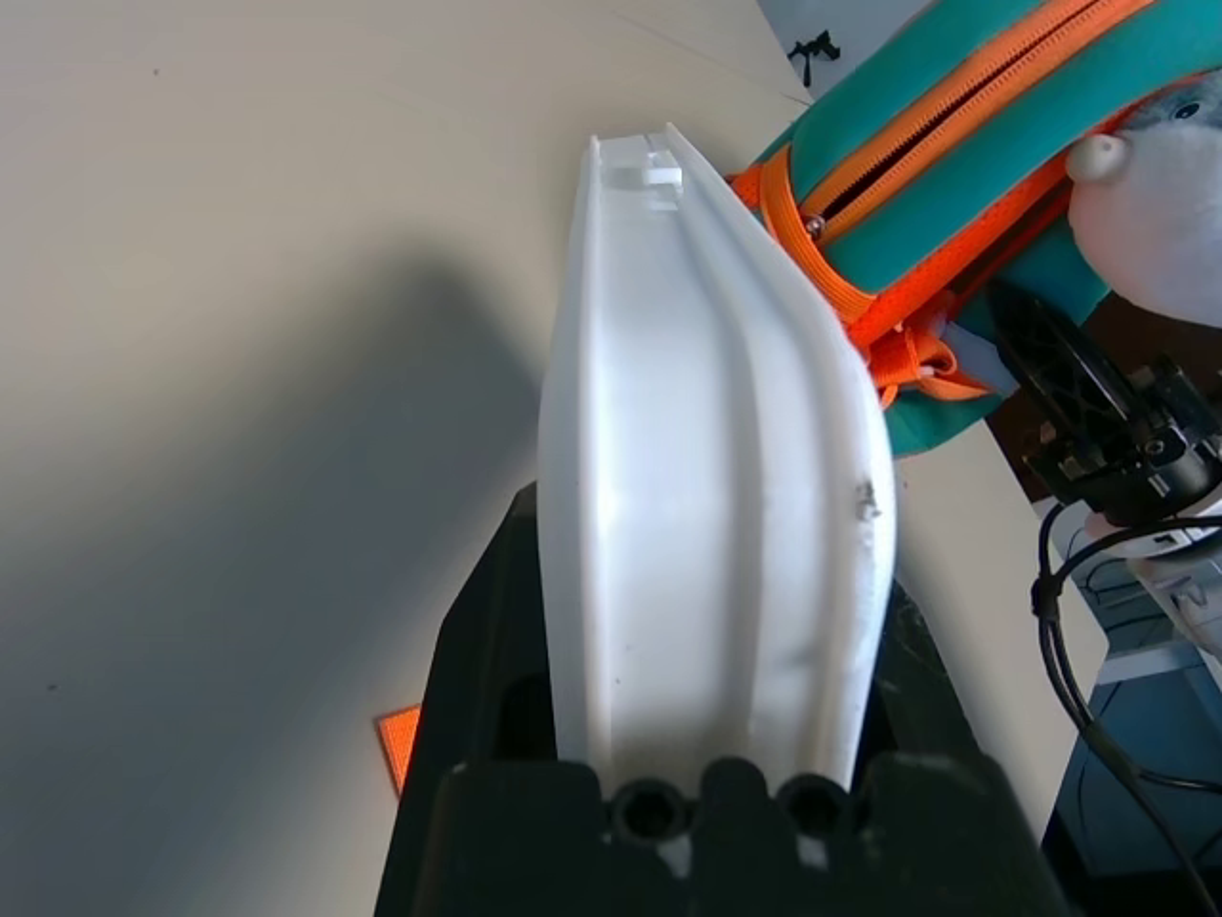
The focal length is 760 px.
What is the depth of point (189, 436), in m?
0.204
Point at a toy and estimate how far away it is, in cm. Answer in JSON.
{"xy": [1148, 180], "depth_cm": 24.4}
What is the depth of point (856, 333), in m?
0.312
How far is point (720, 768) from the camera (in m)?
0.065
